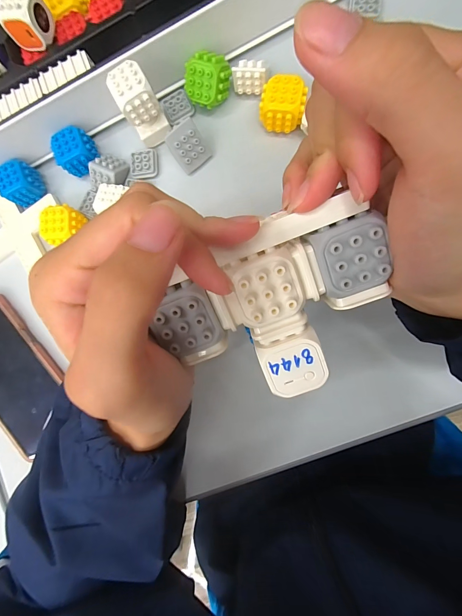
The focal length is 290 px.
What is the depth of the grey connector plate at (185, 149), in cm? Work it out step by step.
Opposite edges: (175, 125), (200, 168)
Physical size ≈ 4.6 cm
Size in pixels = sqrt((200 - 175)^2 + (168 - 125)^2) = 50 px
Depth = focal length * physical size / size in pixels = 290 * 4.6 / 50 = 26.7 cm
